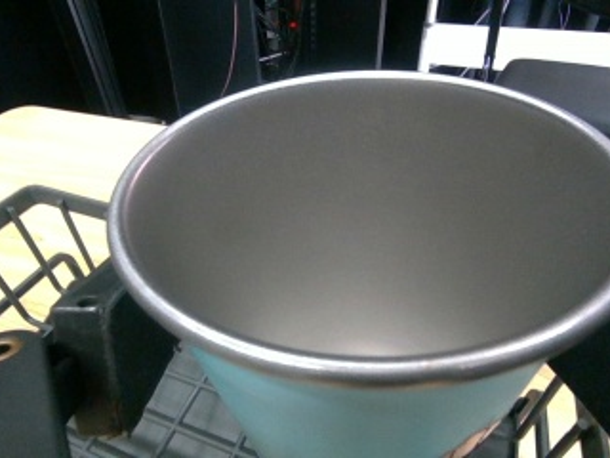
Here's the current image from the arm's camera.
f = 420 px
[INFO] camera-to-point 98,161 distance (centimetres): 40.9
[INFO] point 511,84 distance to camera (centimetres): 94.7
[INFO] point 46,58 z distance from camera (centimetres): 123.2
[INFO] distance camera to point 553,424 (centimetres): 20.1
[INFO] point 509,415 compared to point 559,50, nearer: point 509,415
[INFO] point 8,48 depth value (centimetres): 112.4
